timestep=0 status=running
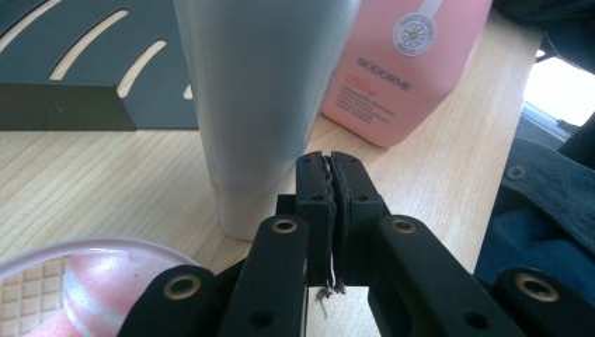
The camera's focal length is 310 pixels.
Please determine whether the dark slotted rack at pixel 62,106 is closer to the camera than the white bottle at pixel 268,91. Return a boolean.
False
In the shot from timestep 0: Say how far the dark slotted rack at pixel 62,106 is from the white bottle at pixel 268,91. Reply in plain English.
Approximately 13.9 cm.
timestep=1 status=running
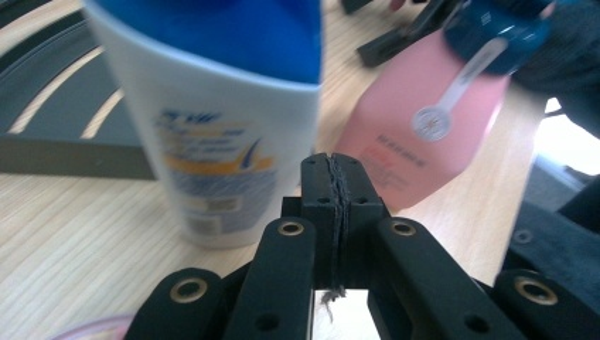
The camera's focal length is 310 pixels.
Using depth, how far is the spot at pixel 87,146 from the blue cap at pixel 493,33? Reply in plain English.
Roughly 19.8 cm.
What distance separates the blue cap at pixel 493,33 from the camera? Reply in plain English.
Depth: 12.4 cm.
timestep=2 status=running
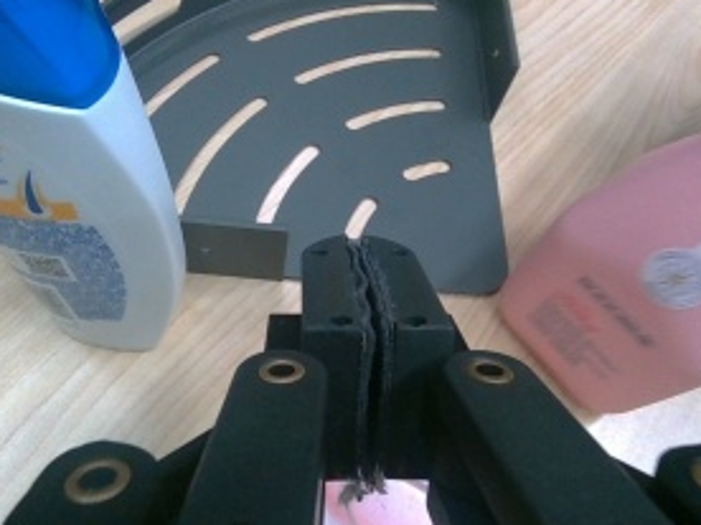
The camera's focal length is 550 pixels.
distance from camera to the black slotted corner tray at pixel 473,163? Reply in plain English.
Somewhere near 28.5 cm.
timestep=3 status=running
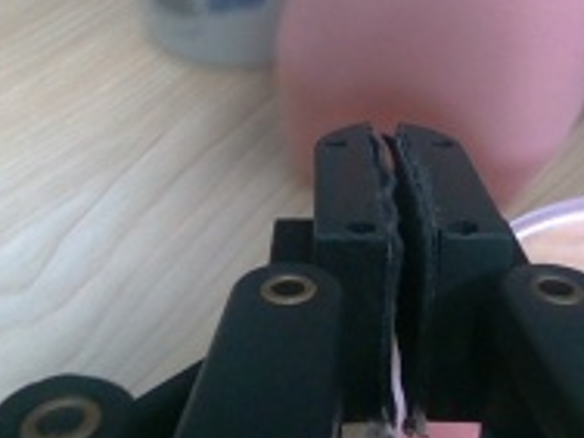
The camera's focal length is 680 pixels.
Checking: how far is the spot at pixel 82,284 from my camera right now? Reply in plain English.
Approximately 19.4 cm.
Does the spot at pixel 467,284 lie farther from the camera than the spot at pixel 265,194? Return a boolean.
False
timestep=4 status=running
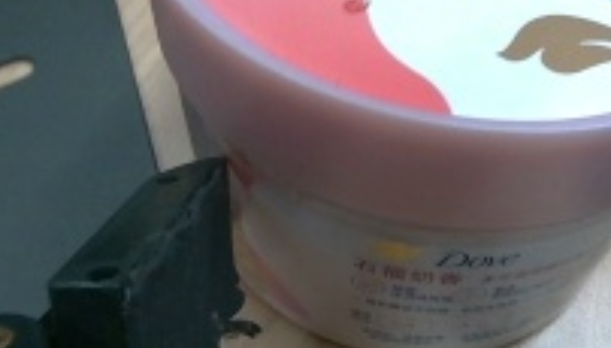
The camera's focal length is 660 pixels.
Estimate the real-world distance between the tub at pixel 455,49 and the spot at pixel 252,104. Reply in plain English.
Approximately 2.3 cm.
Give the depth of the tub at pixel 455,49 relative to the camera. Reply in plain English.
7.0 cm or so.
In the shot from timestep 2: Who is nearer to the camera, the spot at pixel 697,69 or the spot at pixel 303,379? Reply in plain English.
The nearer one is the spot at pixel 303,379.
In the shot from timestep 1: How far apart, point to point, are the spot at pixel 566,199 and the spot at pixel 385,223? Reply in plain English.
About 140.5 cm.
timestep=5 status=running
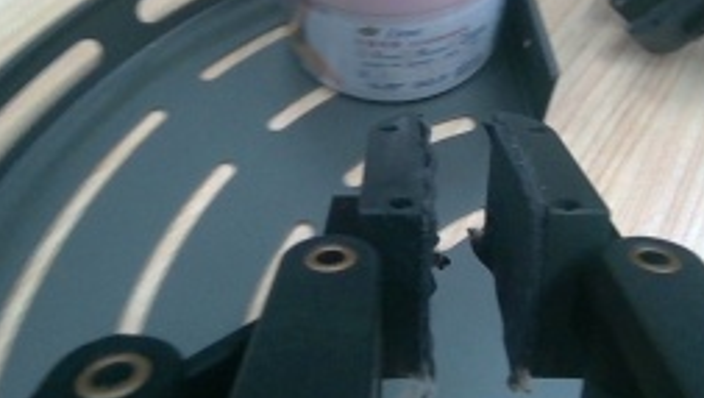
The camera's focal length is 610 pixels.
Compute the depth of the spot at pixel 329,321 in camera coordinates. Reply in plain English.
Somewhere near 6.5 cm.
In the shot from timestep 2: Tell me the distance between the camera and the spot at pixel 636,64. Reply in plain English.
The camera is 34.4 cm from the spot at pixel 636,64.
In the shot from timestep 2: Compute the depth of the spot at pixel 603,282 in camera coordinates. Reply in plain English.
19.4 cm, roughly.
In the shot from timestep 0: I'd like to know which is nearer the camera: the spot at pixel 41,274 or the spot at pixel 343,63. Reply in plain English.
Going with the spot at pixel 41,274.
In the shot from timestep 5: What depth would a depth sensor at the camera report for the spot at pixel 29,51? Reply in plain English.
Roughly 21.8 cm from the viewpoint.
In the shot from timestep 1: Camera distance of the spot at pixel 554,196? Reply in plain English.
110.3 cm from the camera.
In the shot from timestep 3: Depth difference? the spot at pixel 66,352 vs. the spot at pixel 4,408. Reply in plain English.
Depth difference is 12.5 cm.
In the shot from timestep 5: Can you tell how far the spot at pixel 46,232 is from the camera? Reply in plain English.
Close to 22.5 cm.
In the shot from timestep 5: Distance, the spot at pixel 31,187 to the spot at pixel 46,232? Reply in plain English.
Straight line: 2.1 cm.
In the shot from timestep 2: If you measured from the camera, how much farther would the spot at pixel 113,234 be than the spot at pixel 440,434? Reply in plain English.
The spot at pixel 113,234 is farther by 6.3 cm.
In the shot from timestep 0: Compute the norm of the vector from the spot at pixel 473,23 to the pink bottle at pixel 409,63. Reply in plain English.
Somewhere around 3.1 cm.
